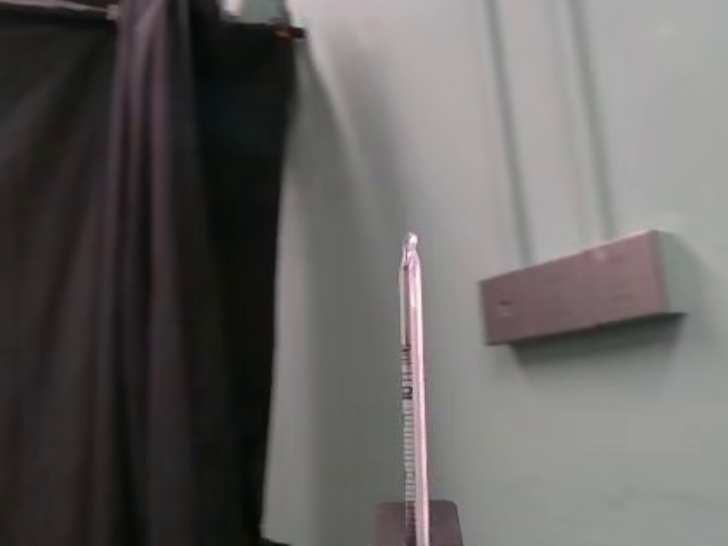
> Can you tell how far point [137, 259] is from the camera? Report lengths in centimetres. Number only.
104
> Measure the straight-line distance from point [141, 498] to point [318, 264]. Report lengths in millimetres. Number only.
541
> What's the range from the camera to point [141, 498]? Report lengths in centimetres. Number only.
96
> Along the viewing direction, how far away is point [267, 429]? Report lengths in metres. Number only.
1.25
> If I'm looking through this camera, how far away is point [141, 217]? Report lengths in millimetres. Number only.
1052
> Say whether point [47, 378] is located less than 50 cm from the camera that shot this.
No
